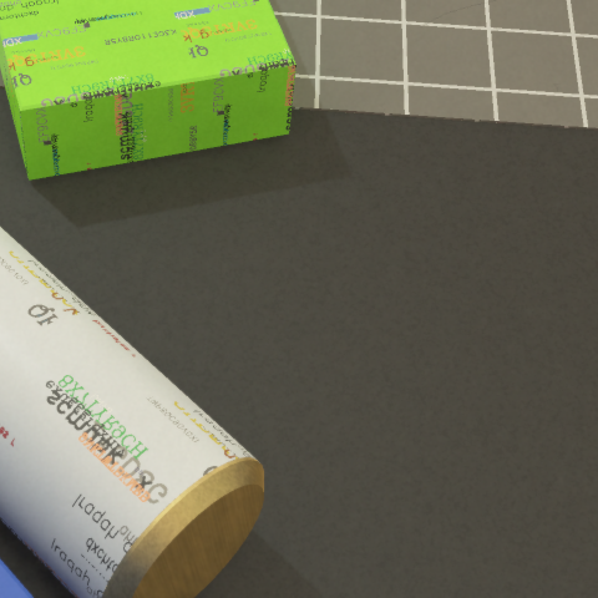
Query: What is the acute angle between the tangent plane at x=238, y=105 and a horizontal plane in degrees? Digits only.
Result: 90
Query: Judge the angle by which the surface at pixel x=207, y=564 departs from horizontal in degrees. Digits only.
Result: 90
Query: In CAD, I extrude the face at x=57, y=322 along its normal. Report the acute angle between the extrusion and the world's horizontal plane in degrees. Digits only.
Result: 68
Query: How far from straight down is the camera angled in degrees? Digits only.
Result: 36
